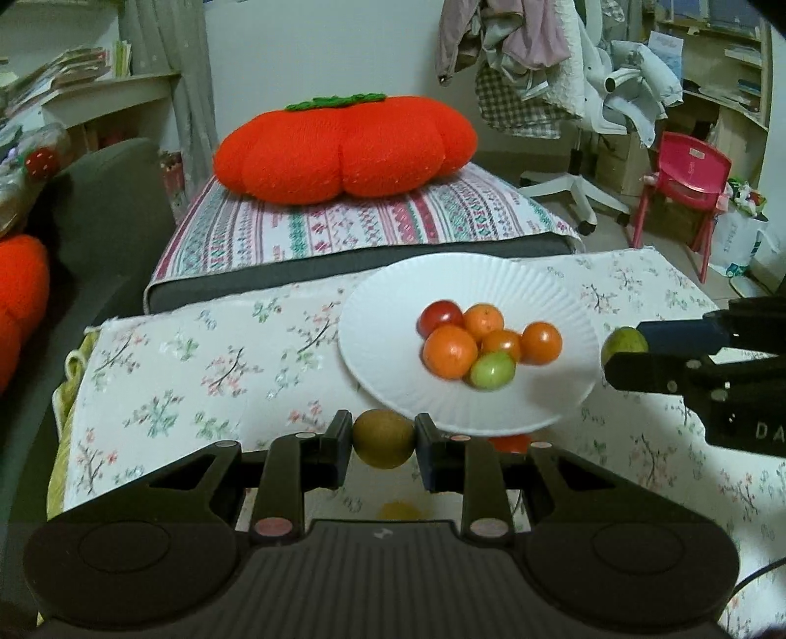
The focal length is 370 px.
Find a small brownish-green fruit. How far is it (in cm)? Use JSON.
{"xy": [383, 435], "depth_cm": 13.6}
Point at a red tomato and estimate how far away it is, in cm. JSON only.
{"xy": [440, 313], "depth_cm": 29.6}
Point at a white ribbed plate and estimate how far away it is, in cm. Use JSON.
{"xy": [380, 344], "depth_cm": 28.9}
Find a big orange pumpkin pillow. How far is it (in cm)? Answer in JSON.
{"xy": [315, 152], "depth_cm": 35.4}
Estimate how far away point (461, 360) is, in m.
0.26
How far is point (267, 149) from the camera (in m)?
0.36
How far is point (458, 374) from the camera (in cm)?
26.9
